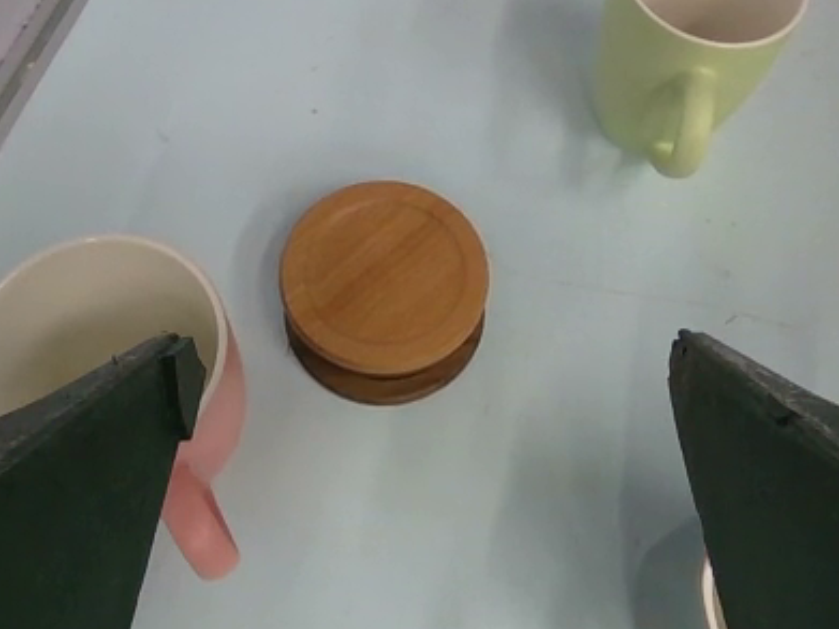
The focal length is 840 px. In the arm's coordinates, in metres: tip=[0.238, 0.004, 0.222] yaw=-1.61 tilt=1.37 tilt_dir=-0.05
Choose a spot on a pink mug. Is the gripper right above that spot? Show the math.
Pink mug: at (82, 301)
Spot straight below the gripper: (409, 556)
Offset right in the image ≈ -0.118 m
Offset up in the image ≈ 0.072 m
Image right, in the arm's axes = (cos(yaw), sin(yaw)) = (cos(-1.61), sin(-1.61)) = (-0.039, -0.999)
Image up, in the arm's axes = (-sin(yaw), cos(yaw)) = (0.999, -0.039)
Move = offset right × image right + offset up × image up = -0.118 × (-0.039, -0.999) + 0.072 × (0.999, -0.039) = (0.077, 0.115) m
Target = tip + move = (0.238, 0.004) + (0.077, 0.115) = (0.315, 0.119) m
Distance to move = √(0.077² + 0.115²) = 0.138 m
Lined up (within 0.02 m)? 0.138 ≥ 0.02, so no
